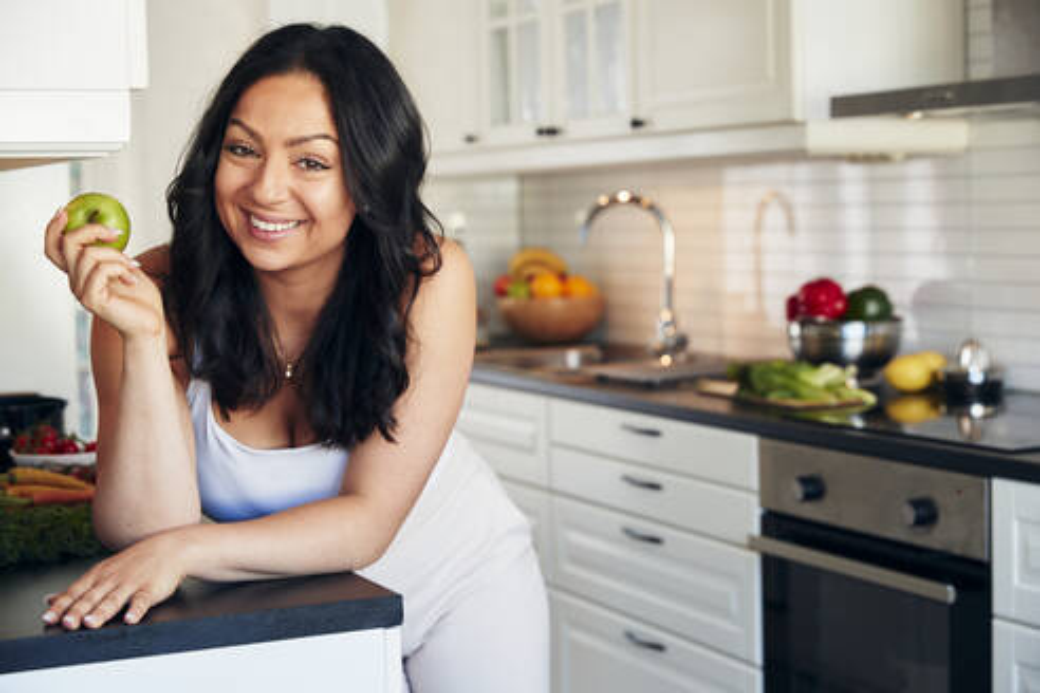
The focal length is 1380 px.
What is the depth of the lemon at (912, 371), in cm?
303.3
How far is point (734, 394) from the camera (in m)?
3.00
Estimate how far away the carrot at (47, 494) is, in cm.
182.4
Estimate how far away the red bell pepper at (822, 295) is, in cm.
314.3
